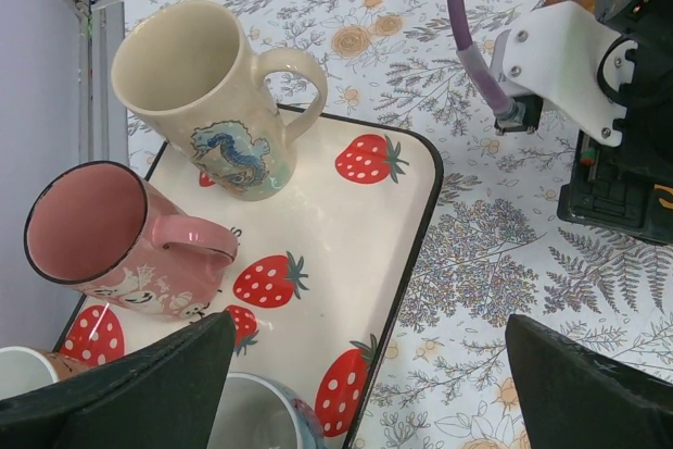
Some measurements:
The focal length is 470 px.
Planning a pinch grasp: is the pink ceramic mug narrower than the 40 mm finger gap?
=> No
How far from the camera would you say the cream strawberry-print tray is? Use a full sentence.
=> The camera sees the cream strawberry-print tray at a depth of 395 mm.
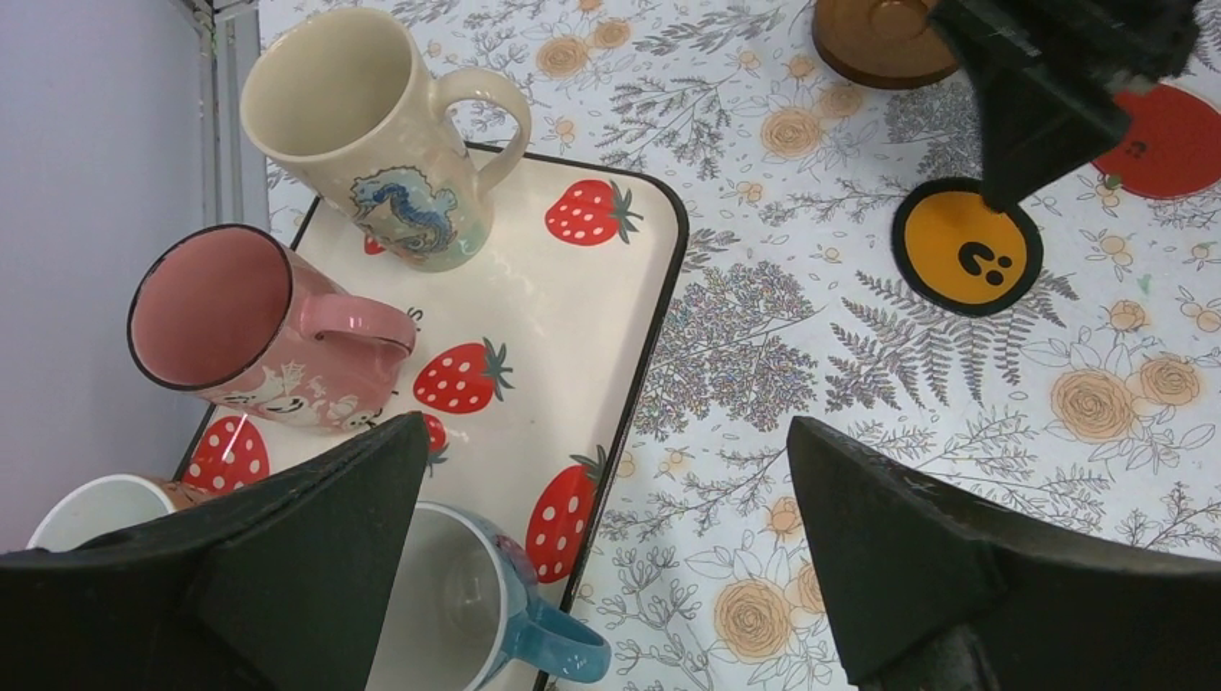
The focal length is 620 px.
Planning a pinch grasp: is the pink cup narrower than the 57 mm finger gap?
=> No
How far from the camera would you say the blue mug is? Use a full sentence.
=> The camera sees the blue mug at a depth of 334 mm.
